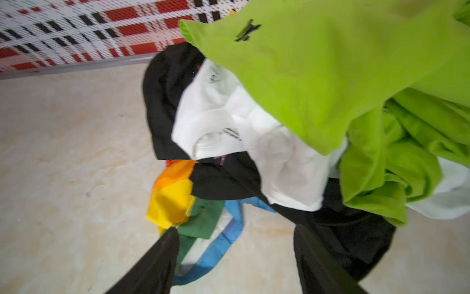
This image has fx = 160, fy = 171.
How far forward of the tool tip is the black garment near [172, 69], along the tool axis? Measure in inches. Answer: Something like 7.8 in.
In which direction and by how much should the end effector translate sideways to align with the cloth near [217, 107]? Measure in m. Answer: Approximately 0.020 m to the left.
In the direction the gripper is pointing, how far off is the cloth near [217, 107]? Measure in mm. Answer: I'd say 127 mm.
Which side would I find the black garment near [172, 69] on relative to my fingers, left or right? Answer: Easy: left.
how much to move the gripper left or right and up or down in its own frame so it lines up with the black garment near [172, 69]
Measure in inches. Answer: Move 3.6 in to the left and 2.7 in up.
